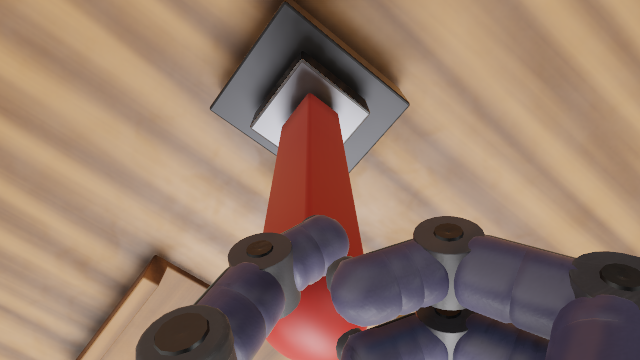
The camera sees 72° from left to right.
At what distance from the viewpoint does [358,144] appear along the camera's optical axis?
322mm

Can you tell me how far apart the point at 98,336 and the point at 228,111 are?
26.0cm

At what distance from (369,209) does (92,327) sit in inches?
12.09

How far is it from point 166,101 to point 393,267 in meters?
0.325

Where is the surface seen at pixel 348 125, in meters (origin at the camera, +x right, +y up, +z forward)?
(0.018, 0.035, 0.284)

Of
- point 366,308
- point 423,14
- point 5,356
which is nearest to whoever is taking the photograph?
point 366,308

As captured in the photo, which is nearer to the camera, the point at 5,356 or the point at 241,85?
the point at 241,85

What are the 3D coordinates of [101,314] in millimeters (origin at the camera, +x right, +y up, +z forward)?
(-219, -135, 444)

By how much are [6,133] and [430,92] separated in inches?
13.54

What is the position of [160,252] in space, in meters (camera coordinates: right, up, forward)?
(-0.149, -0.068, 0.413)

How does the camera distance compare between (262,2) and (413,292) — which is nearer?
(413,292)

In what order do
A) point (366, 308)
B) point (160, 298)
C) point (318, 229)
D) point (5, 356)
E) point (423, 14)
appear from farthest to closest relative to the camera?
point (5, 356)
point (160, 298)
point (423, 14)
point (318, 229)
point (366, 308)

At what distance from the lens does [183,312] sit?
0.223 feet

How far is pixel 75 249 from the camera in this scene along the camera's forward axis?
1.346ft

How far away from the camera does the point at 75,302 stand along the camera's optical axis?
0.437m

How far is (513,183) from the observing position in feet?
1.276

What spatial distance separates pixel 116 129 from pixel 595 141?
39.7 cm

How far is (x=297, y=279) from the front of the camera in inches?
3.27

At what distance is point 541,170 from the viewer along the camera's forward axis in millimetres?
384

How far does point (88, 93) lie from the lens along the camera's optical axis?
347mm

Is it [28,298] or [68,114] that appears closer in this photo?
[68,114]

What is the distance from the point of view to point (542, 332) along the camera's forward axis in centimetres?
5.8

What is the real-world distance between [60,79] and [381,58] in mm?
248
